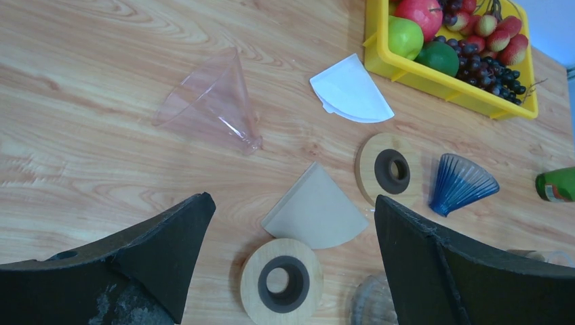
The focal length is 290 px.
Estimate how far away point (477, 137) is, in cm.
55.5
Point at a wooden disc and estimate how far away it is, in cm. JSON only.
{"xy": [384, 141], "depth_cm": 44.3}
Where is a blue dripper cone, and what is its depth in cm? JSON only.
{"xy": [466, 183], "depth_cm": 43.1}
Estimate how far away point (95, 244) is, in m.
0.083
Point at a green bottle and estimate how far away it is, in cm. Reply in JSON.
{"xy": [554, 182], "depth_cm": 57.5}
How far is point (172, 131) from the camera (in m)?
0.332
